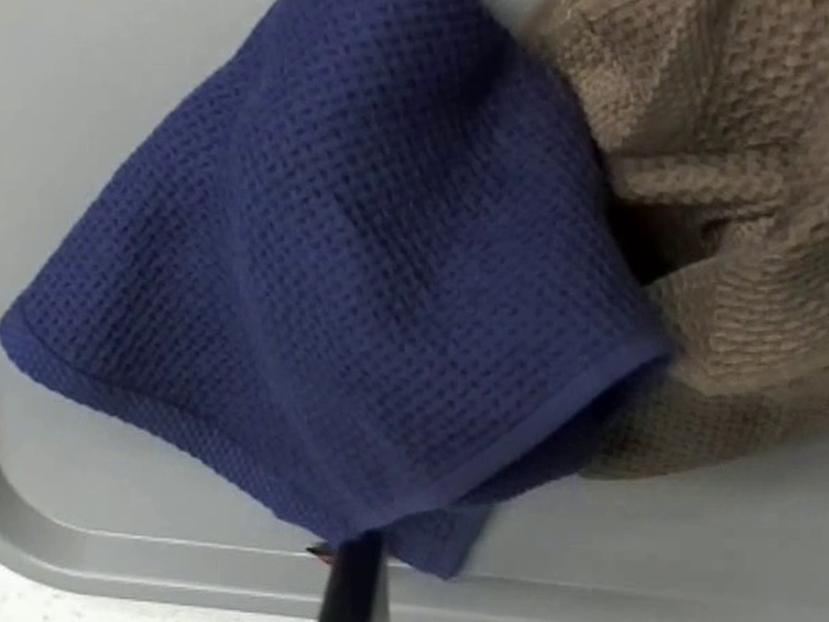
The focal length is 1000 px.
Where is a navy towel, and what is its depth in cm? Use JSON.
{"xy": [334, 295], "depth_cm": 27.7}
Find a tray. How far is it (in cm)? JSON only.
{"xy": [750, 559], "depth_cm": 39.9}
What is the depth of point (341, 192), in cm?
26.6
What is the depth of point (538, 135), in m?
0.278
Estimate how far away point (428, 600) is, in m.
0.400
